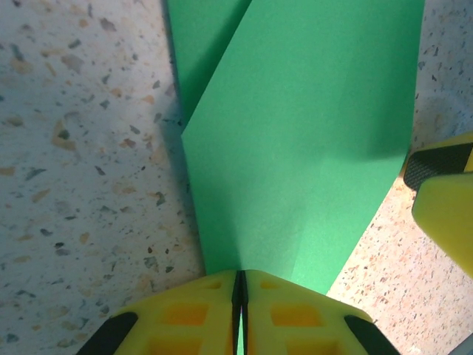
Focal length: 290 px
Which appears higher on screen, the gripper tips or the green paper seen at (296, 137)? the green paper seen at (296, 137)
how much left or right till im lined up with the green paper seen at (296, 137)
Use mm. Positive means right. +17
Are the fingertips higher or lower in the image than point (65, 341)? higher
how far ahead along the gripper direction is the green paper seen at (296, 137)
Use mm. 19
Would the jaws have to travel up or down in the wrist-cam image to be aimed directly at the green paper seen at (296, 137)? up
